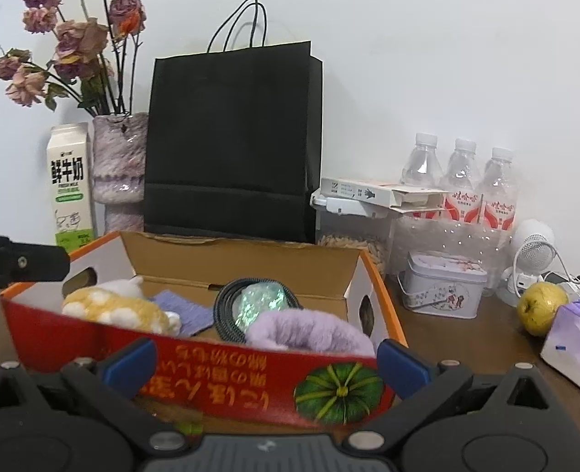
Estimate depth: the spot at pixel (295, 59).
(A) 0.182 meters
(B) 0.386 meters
B
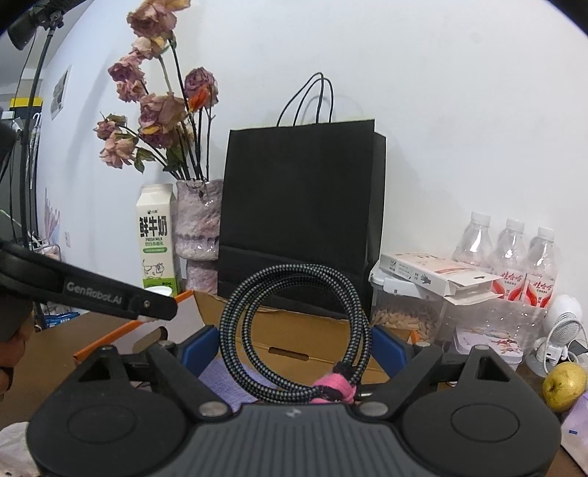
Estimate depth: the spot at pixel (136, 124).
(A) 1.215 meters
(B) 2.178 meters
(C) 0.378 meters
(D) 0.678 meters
D
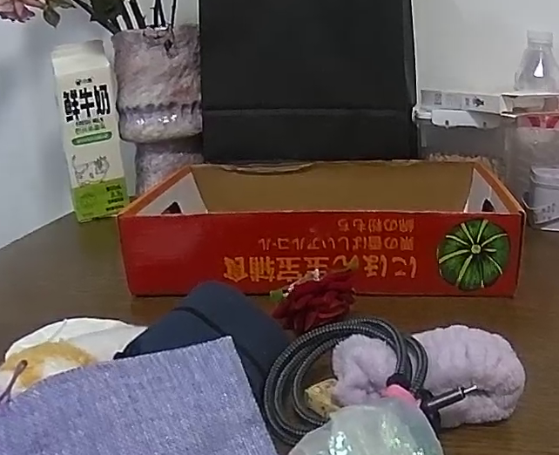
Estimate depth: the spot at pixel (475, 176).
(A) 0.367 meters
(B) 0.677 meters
B
